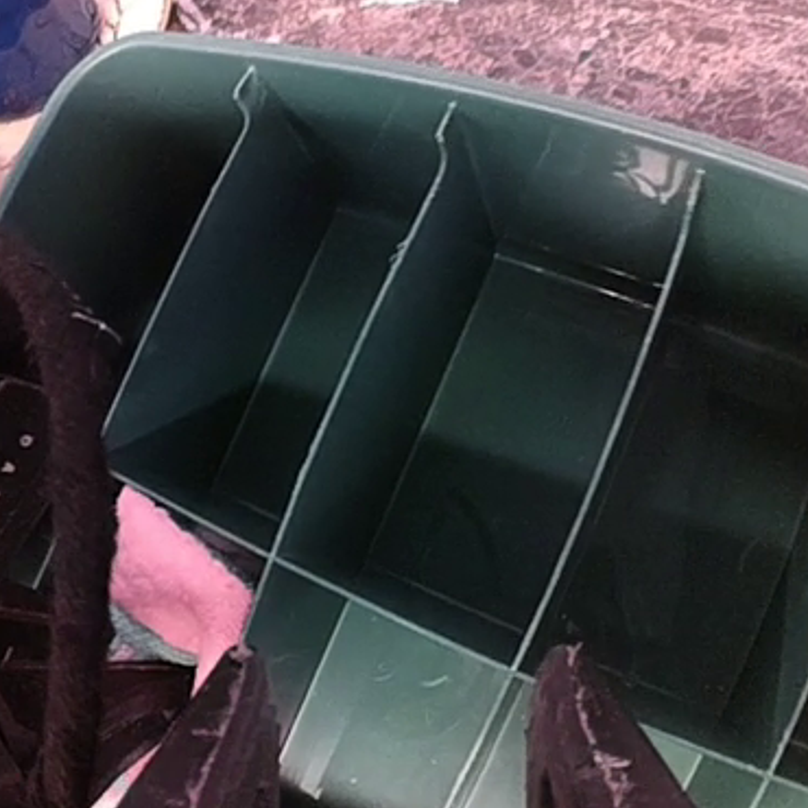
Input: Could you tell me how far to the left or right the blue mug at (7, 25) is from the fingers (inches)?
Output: 6.5 left
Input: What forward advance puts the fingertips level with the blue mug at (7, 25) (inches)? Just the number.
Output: 9.8
